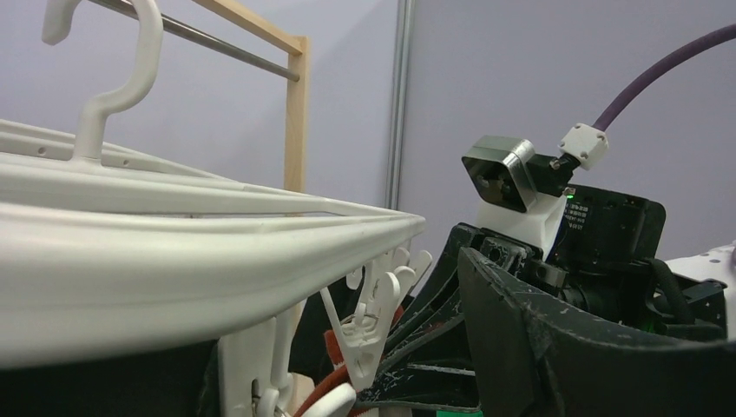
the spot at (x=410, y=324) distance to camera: 21.7 centimeters
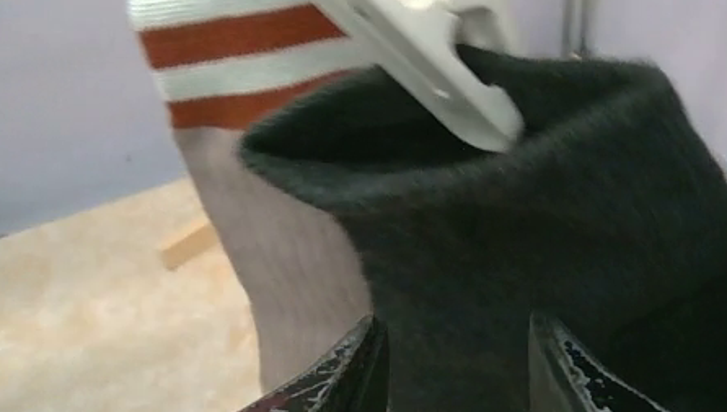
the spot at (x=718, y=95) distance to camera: 63.7 centimeters
